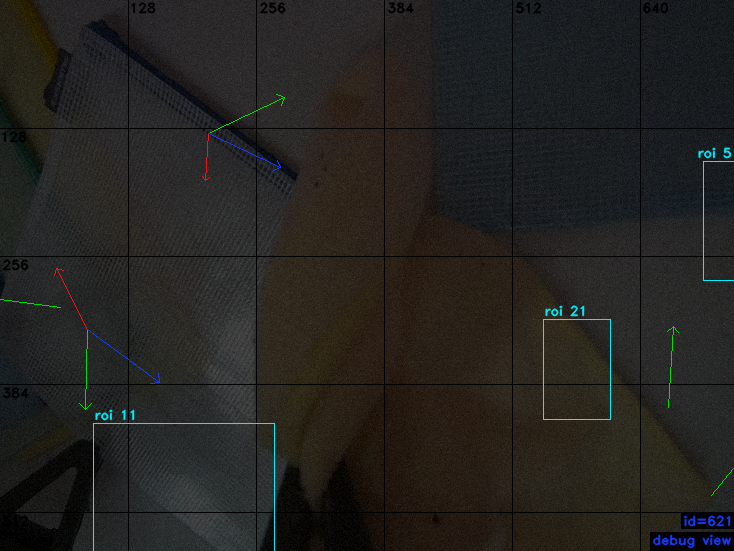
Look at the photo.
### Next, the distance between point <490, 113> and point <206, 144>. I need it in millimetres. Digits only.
157

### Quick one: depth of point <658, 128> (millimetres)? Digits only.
161

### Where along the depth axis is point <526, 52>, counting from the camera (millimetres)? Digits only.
162

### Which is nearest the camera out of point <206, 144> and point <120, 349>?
point <206, 144>

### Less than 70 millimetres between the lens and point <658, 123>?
no

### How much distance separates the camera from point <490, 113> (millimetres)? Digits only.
169

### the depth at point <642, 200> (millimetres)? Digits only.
166

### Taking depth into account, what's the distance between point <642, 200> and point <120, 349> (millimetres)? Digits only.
316

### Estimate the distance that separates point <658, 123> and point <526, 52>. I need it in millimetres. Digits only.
63

